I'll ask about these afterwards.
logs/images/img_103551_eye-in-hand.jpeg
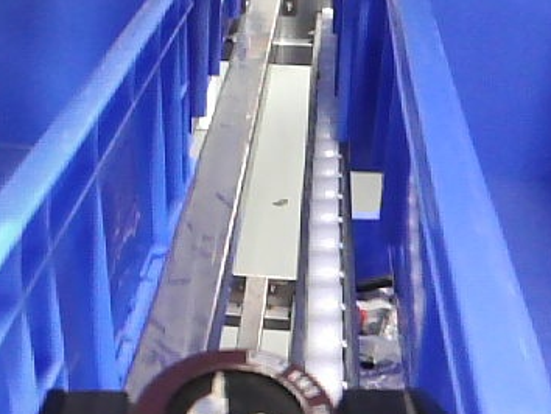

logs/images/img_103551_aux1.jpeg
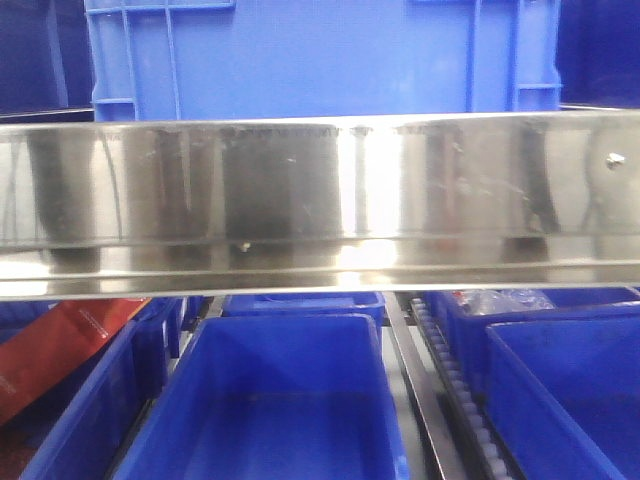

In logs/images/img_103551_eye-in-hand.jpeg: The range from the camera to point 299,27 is 45.8 inches.
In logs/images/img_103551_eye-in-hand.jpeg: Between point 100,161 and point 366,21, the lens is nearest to point 100,161.
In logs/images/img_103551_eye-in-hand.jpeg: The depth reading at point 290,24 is 45.8 inches.
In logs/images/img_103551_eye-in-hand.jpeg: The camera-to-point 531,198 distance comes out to 22.9 inches.
